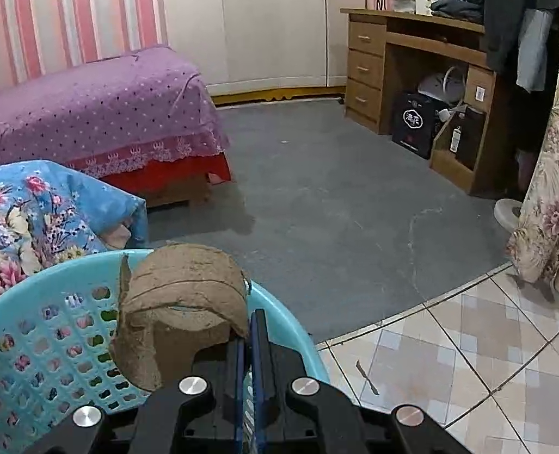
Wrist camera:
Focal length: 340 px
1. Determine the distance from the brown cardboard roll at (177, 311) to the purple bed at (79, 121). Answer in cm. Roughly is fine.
100 centimeters
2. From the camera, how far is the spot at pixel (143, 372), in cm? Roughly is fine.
10 centimeters
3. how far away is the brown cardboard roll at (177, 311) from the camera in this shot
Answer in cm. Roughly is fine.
10 centimeters
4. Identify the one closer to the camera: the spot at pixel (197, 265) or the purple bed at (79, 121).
The spot at pixel (197, 265)
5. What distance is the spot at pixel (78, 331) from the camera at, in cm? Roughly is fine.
23 centimeters
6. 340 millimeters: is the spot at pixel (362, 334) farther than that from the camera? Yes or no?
Yes
